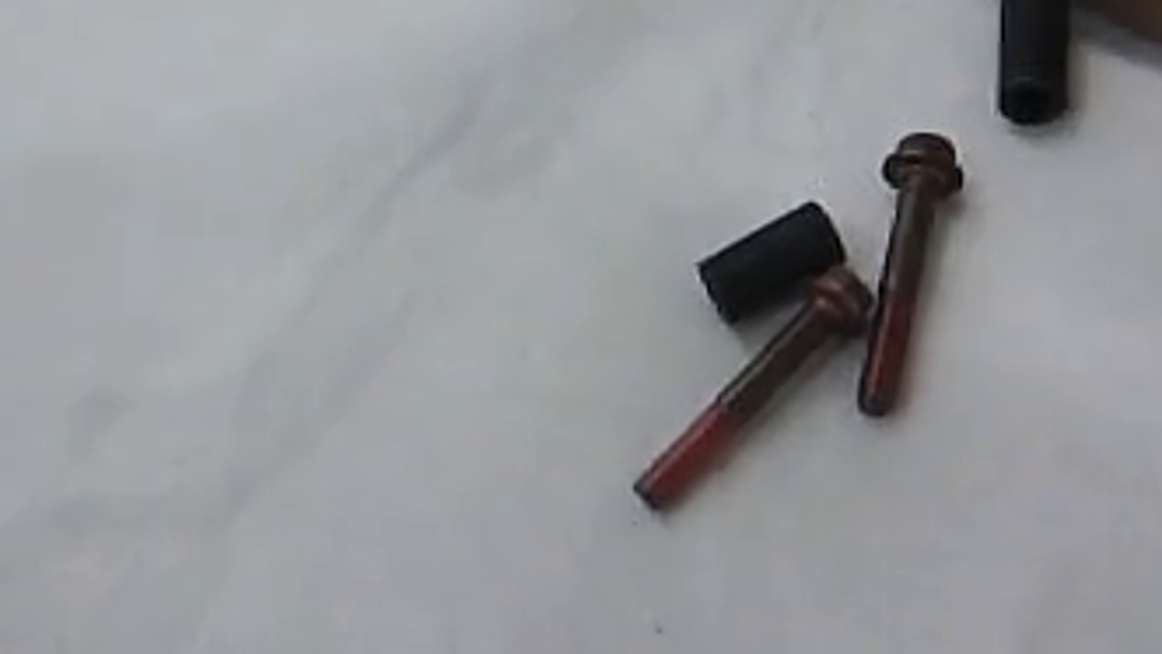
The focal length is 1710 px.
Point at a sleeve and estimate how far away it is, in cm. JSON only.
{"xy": [771, 260], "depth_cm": 41.6}
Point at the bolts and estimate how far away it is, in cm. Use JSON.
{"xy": [747, 393], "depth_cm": 40.6}
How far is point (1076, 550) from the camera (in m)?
0.38
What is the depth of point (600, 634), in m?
0.40
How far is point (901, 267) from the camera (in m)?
0.41
